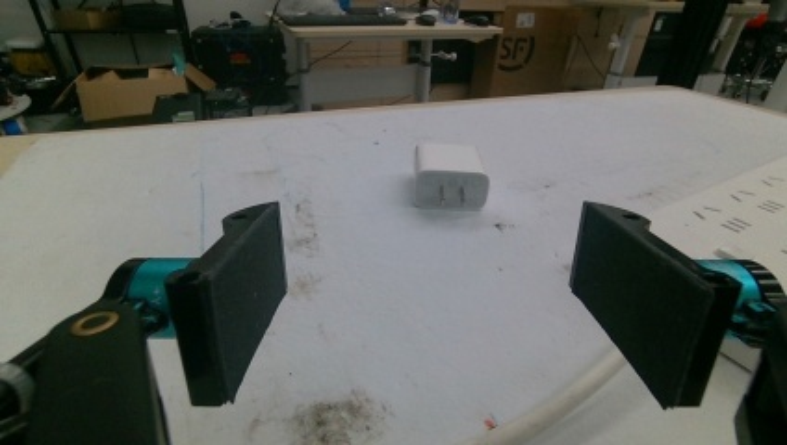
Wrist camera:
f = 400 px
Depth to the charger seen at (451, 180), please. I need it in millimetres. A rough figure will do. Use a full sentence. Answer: The charger seen at (451, 180) lies at roughly 249 mm from the camera.
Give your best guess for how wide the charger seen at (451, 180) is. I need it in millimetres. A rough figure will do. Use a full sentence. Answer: Width-wise, the charger seen at (451, 180) comes in at 44 mm.
